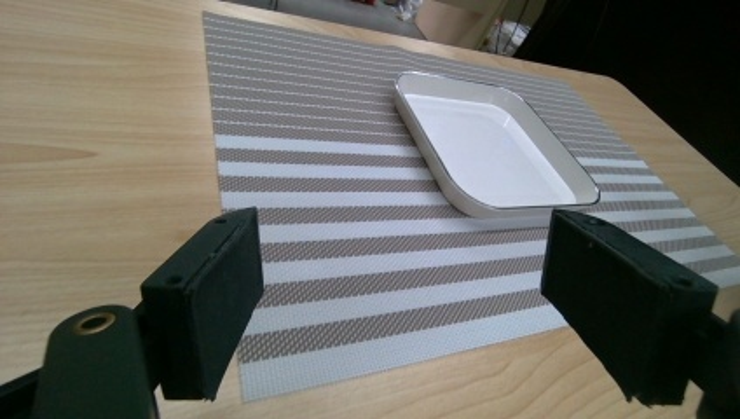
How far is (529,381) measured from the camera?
193mm

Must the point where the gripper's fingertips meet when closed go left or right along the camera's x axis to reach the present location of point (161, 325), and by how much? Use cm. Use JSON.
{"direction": "left", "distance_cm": 4.5}

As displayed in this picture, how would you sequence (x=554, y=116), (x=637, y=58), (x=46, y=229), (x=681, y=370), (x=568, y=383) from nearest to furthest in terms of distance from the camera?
(x=681, y=370), (x=46, y=229), (x=568, y=383), (x=554, y=116), (x=637, y=58)

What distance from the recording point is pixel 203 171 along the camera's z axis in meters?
0.205

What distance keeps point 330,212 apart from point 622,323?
16.4 centimetres

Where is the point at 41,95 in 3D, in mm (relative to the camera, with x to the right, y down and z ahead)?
(-175, -61, 200)

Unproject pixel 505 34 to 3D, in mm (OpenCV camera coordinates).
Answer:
(722, -940, 2014)

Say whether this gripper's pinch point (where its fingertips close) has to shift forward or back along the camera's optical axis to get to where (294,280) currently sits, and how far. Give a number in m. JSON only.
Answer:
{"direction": "forward", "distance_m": 0.070}

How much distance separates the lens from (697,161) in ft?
1.604

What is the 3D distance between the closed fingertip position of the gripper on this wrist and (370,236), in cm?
10.4

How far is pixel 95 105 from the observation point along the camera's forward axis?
0.681 ft

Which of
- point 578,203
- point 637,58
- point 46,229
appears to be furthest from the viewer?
point 637,58

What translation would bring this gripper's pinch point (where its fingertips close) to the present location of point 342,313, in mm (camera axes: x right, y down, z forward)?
(-23, 42, 68)

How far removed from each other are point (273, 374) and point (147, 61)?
0.215 meters

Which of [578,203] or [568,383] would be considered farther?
[578,203]

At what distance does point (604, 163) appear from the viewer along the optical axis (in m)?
0.390

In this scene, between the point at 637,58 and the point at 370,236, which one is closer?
the point at 370,236

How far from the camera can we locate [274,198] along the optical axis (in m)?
0.211

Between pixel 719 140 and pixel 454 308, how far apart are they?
119.6 cm

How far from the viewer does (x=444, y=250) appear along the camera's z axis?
9.10 inches

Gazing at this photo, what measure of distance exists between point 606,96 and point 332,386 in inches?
21.91

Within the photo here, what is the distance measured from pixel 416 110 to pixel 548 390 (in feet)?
0.737

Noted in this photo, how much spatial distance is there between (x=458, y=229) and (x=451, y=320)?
68 mm

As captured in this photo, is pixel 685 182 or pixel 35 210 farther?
pixel 685 182

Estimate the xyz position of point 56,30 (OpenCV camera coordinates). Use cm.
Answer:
(-19.5, -11.2, 23.4)

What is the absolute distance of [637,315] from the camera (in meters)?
0.069

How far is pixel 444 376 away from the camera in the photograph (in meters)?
0.179
